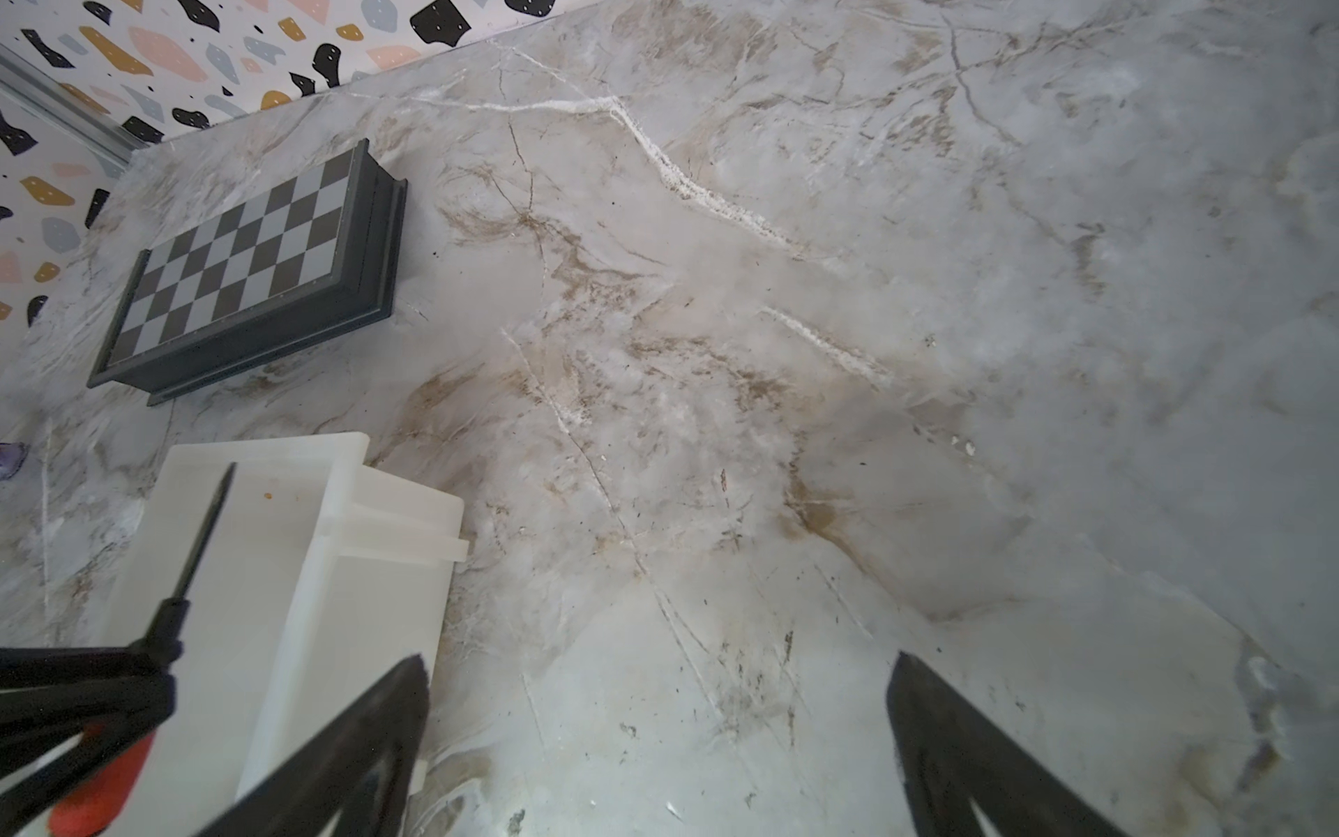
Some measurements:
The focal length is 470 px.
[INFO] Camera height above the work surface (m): 0.20
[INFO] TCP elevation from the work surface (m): 0.10
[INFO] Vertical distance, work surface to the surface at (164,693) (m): 0.08
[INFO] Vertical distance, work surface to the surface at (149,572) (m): 0.07
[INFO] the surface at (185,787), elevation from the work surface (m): 0.03
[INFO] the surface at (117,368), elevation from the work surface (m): 0.04
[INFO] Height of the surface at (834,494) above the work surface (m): 0.00
